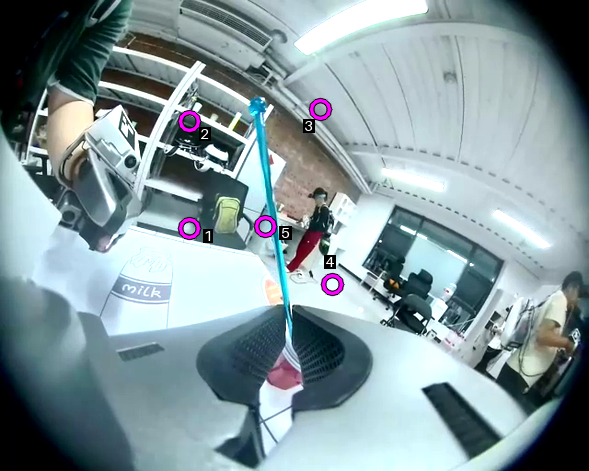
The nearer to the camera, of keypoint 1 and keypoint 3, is keypoint 1.
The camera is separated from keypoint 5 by 239 centimeters.
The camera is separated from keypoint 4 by 274 centimeters.
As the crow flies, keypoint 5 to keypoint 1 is 120 centimeters.
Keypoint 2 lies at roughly 124 centimeters from the camera.
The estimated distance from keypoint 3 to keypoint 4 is 348 centimeters.
